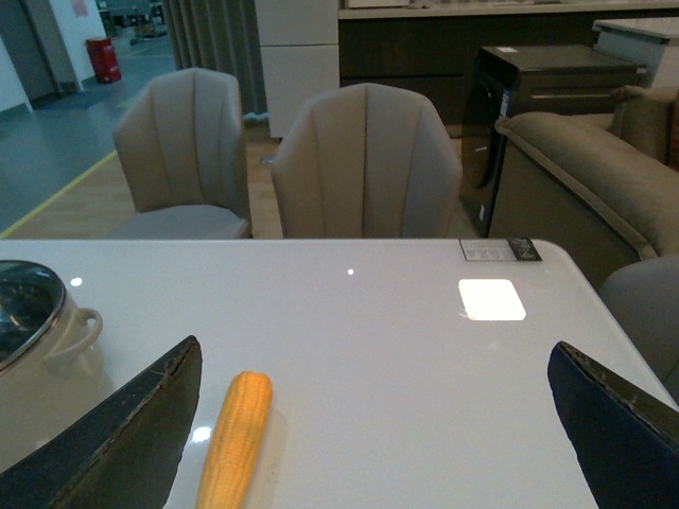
> How far the fingers are from the pot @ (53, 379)? Use a full sentence.
Measured at the fingertips, my distance to the pot is 0.427 meters.
> The corn: how far above or below the gripper axis, as the wrist camera sees it? Use a full sentence.
To bring the jaws onto the corn vertically in the wrist view, the gripper should travel 0.280 meters down.
> How far left or right of the fingertips is the corn? Use a full sentence.
The side offset from the fingertips to the corn works out to 0.106 meters to the left.
> How far must I push the gripper forward so the fingertips line up with the corn? Use a full sentence.
The forward distance from the fingertips along the gripper's axis to the corn is 0.203 meters.
